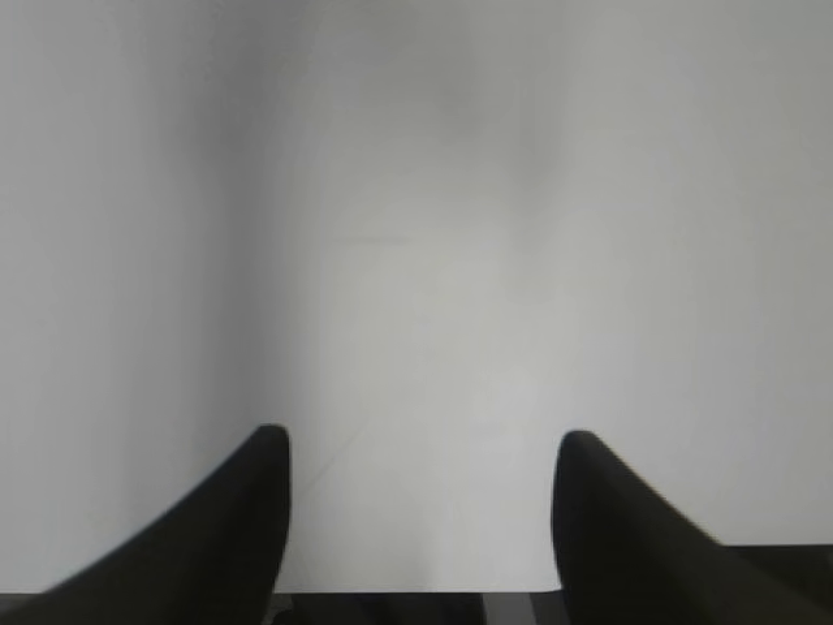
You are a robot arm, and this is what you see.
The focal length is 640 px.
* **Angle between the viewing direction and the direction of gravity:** 14 deg
